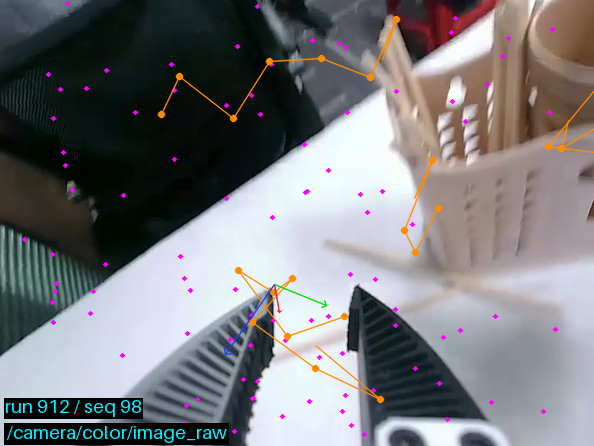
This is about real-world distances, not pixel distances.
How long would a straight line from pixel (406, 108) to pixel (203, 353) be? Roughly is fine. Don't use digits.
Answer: Seven inches.
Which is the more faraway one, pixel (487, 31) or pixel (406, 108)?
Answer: Pixel (487, 31).
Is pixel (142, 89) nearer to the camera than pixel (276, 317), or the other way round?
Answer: Pixel (276, 317).
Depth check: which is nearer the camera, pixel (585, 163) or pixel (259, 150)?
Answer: Pixel (585, 163).
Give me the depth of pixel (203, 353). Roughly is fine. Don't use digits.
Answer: Four inches.
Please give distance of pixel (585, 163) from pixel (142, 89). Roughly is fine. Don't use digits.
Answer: Twenty-three inches.
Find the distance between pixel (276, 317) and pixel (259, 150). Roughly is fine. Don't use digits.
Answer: Twenty inches.
